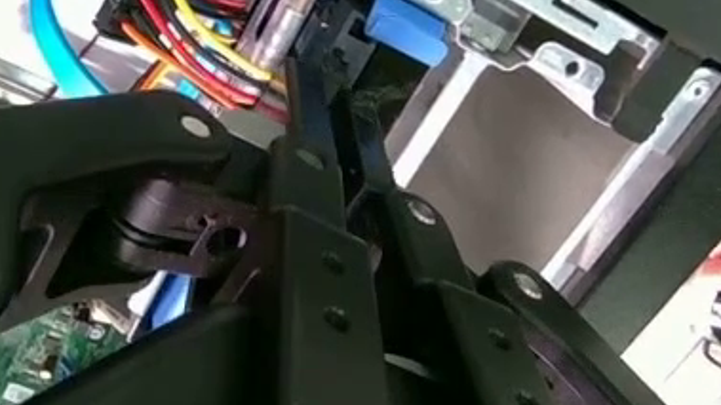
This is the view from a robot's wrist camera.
Compute the depth of the blue bracket in camera coordinates. No need to be exact.
15 centimeters from the camera.
